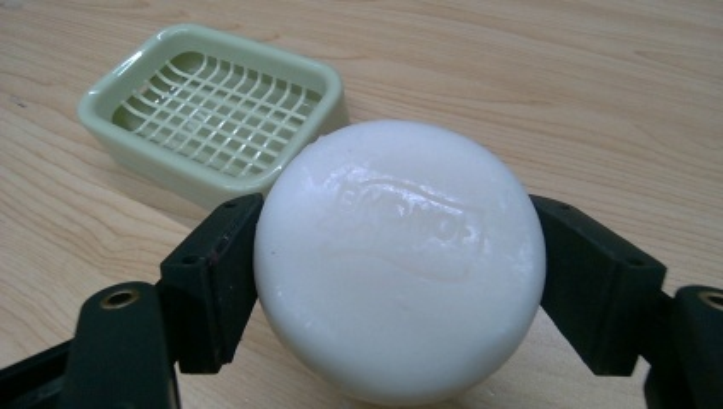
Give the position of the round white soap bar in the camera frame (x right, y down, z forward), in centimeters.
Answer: [0.8, 1.0, 7.4]
